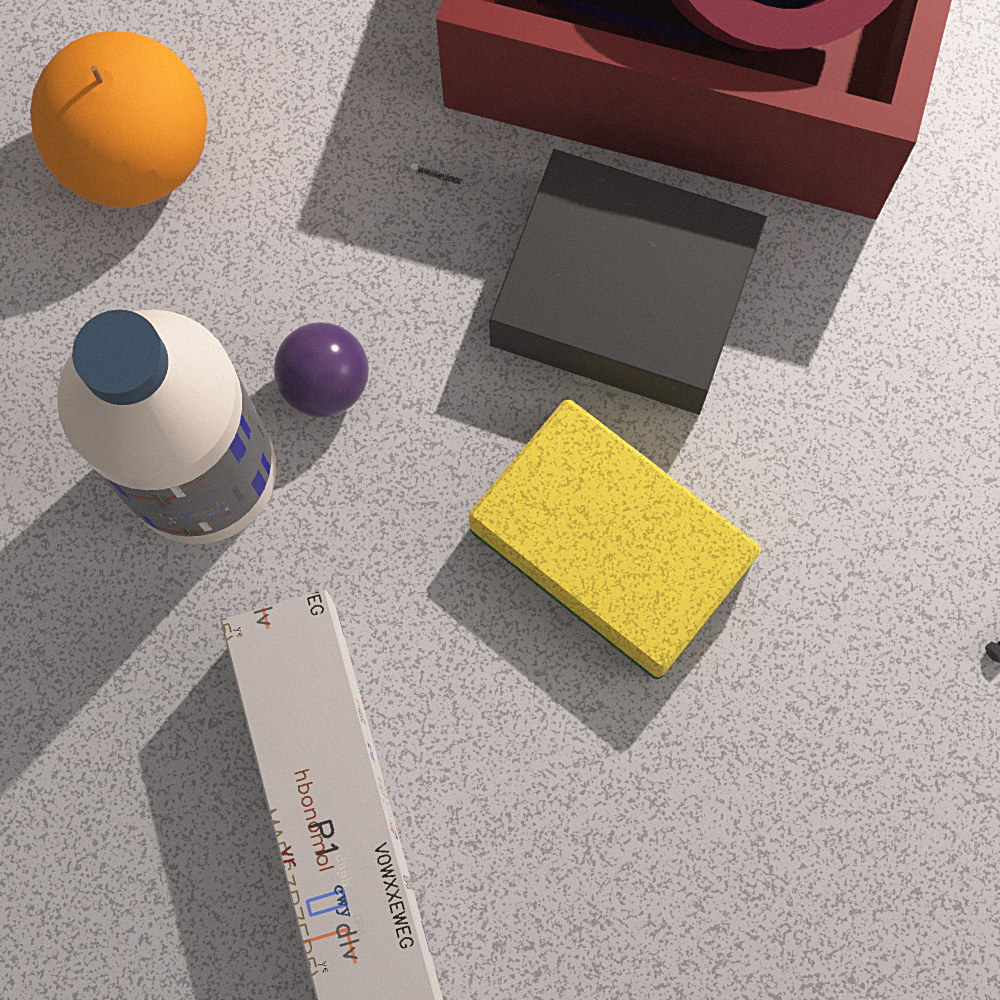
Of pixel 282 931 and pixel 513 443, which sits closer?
pixel 282 931

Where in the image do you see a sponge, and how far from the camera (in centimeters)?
[612,538], 66.5 centimeters

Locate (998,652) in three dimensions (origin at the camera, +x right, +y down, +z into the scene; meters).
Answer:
(0.204, 0.062, 0.670)

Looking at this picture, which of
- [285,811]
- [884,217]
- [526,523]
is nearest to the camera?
[285,811]

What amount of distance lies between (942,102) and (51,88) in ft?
1.279

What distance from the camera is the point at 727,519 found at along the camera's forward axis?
69.3 cm

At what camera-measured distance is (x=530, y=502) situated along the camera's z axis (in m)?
0.669

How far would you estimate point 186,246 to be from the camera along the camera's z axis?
726 mm

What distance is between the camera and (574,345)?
67.9 cm

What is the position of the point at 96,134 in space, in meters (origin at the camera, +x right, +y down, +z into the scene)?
(-0.165, -0.149, 0.671)

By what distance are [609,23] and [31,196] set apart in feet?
0.893

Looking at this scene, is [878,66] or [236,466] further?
[878,66]

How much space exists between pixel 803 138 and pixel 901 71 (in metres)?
0.046

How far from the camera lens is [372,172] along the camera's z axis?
0.734 meters

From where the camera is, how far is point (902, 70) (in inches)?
26.04

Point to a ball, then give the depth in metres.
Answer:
(321, 369), 0.671 metres

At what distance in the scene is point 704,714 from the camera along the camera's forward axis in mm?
673

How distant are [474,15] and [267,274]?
0.145 metres

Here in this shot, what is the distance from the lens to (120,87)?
67.1cm
